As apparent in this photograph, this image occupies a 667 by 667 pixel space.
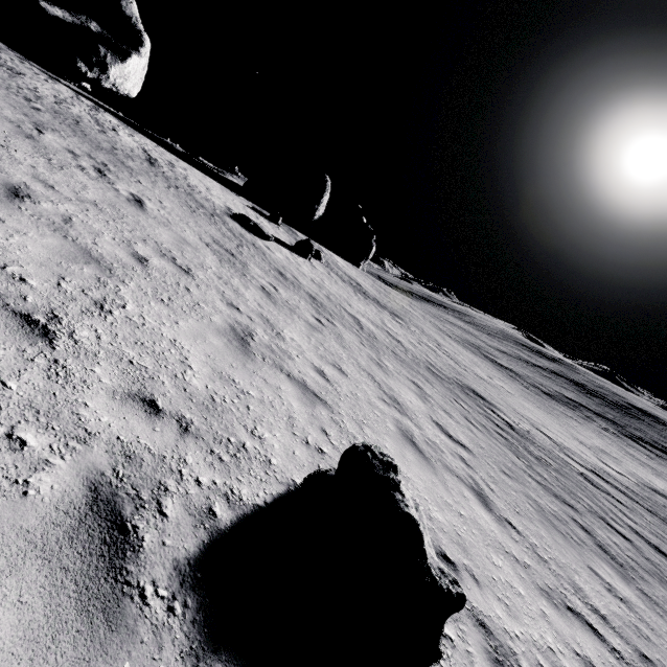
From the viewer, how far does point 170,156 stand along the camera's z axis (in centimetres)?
2258

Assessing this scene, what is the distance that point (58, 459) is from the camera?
8.16 ft

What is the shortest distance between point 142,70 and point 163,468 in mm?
8725

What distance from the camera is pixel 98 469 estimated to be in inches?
103

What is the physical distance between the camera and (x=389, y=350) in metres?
14.5

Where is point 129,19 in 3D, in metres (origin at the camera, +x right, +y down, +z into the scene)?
(-4.29, -6.60, 7.02)

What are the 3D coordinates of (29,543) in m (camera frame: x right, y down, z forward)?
(-1.81, 1.25, 2.00)

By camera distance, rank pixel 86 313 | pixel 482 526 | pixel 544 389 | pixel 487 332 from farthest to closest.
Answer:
1. pixel 487 332
2. pixel 544 389
3. pixel 482 526
4. pixel 86 313

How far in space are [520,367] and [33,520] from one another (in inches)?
1837

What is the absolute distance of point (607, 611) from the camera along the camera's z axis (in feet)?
19.2

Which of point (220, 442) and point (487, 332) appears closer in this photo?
point (220, 442)

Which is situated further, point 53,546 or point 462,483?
point 462,483

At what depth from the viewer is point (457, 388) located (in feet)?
53.8

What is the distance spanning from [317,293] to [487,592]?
41.1ft

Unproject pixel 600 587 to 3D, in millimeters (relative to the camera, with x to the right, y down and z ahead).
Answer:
(5186, 4919, 6490)

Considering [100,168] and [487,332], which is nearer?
[100,168]

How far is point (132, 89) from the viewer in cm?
720

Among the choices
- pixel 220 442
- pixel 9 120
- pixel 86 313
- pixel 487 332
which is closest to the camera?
pixel 220 442

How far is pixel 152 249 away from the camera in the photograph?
7.13 metres

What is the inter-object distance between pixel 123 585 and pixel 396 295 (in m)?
45.3

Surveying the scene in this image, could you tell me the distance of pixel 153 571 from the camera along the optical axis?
2.27 m

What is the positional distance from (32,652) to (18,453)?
1.25m

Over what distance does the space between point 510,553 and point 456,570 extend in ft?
6.56
